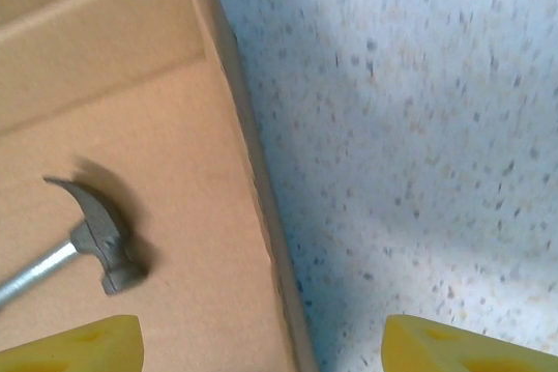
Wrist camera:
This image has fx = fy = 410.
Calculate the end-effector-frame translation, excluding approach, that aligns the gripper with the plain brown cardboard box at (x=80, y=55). left by 7.9 cm, up by 4.5 cm
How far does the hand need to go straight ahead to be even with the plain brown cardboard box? 11.5 cm
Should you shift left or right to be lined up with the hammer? left
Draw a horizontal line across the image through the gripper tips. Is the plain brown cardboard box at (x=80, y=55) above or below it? above
